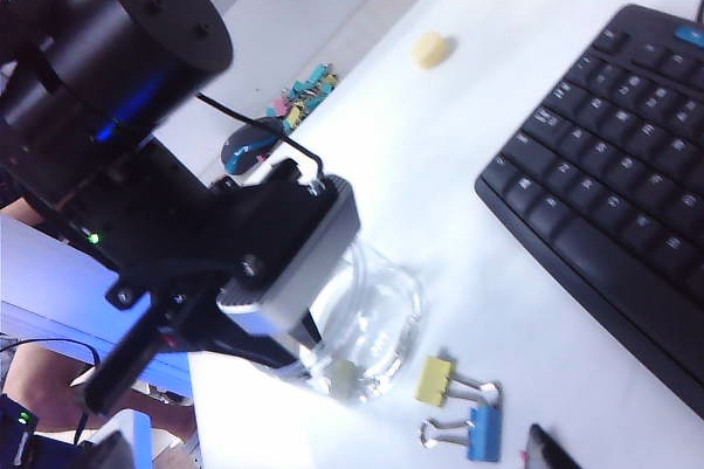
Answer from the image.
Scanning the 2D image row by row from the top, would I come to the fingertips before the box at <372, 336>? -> No.
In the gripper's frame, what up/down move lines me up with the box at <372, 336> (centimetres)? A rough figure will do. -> 17 centimetres down.
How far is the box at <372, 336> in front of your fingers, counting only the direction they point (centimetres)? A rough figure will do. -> 21 centimetres.
